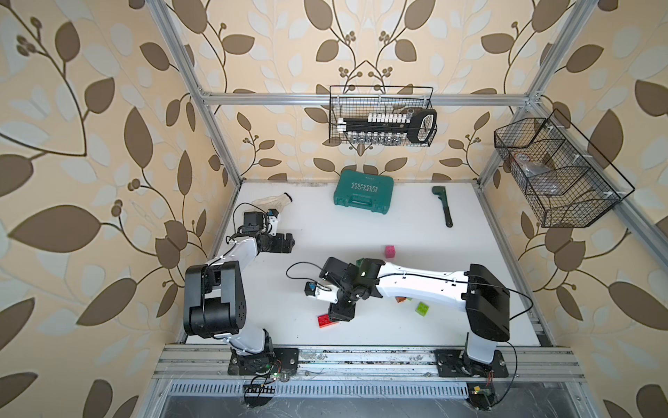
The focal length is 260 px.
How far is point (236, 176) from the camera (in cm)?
122.4
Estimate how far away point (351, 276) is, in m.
0.622
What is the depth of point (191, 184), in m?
0.914
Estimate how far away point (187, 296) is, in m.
0.460
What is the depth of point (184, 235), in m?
0.889
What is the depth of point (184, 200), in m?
0.875
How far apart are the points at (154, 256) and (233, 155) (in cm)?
56.3
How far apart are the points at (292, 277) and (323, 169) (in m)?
0.670
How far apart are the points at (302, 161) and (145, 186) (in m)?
0.607
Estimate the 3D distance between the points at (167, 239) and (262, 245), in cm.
32.9
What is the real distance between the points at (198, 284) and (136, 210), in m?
0.435
